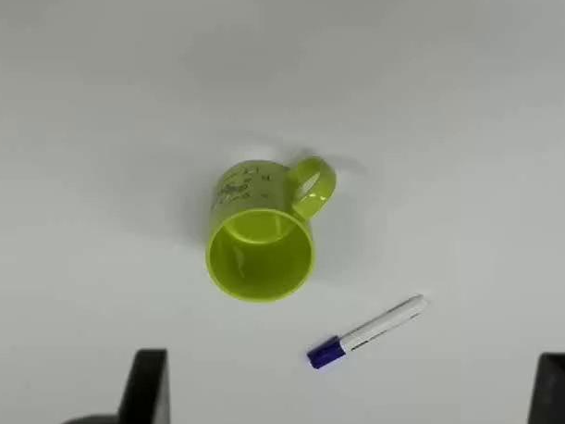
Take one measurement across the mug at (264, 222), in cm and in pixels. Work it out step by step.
True size ≈ 11.9 cm
Edges: (243, 299), (281, 165)
Size in the image = √((281 - 243)² + (299 - 165)²) = 139 px
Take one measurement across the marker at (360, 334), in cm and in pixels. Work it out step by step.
True size ≈ 13.0 cm
Edges: (310, 361), (426, 300)
Size in the image = √((426 - 310)² + (361 - 300)²) = 131 px
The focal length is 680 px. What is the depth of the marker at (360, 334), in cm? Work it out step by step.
Distance from the camera = focal length × true size / size in the image = 680 × 13.0 / 131 = 67.5 cm
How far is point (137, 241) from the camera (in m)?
0.641
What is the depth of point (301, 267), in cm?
55.1
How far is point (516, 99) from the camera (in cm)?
55.1
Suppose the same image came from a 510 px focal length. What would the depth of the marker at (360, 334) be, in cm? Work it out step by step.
Distance from the camera = focal length × true size / size in the image = 510 × 13.0 / 131 = 50.6 cm
